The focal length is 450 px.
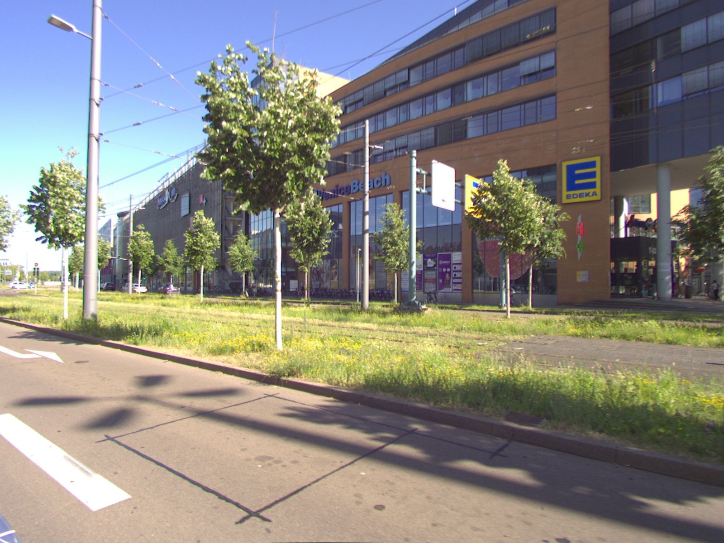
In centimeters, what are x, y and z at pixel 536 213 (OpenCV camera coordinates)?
(652, -213, 1754)

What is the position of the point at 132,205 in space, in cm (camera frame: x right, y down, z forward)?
(-2211, -620, 4189)

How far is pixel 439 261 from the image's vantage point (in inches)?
1630

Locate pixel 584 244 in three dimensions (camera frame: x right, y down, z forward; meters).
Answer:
(15.82, -1.88, 33.57)

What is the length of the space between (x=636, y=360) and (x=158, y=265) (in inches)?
2399

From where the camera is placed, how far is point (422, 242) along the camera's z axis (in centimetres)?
4287

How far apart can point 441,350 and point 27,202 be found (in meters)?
14.4

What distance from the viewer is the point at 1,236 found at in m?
22.4

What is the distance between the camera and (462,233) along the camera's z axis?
39462 millimetres

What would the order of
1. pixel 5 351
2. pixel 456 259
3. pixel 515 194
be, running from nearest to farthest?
1. pixel 5 351
2. pixel 515 194
3. pixel 456 259

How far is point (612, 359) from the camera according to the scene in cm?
1011

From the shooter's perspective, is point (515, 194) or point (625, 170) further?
point (625, 170)

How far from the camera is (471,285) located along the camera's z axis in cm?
3901

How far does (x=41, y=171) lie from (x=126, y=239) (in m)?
28.8

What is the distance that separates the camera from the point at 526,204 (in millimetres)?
17690

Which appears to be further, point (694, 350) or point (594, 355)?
point (694, 350)

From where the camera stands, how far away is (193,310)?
2632 cm

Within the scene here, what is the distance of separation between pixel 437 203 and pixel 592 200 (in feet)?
52.8

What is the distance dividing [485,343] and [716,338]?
6.45 meters

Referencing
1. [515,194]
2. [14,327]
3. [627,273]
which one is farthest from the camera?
[627,273]

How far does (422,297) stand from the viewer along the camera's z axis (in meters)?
42.5

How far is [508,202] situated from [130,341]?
14.8m
